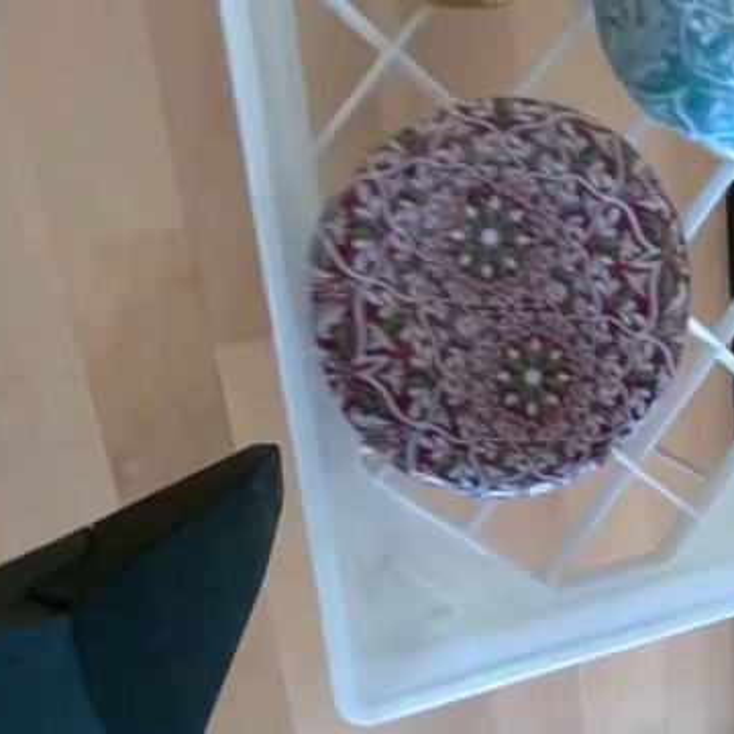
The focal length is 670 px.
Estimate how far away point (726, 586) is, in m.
0.167
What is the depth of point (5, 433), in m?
0.253
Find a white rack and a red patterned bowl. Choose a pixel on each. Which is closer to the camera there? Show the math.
White rack: at (453, 620), depth ≈ 14.7 cm
Red patterned bowl: at (498, 251), depth ≈ 9.8 cm
Depths: 9.8 < 14.7
Answer: red patterned bowl
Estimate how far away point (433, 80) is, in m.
0.270
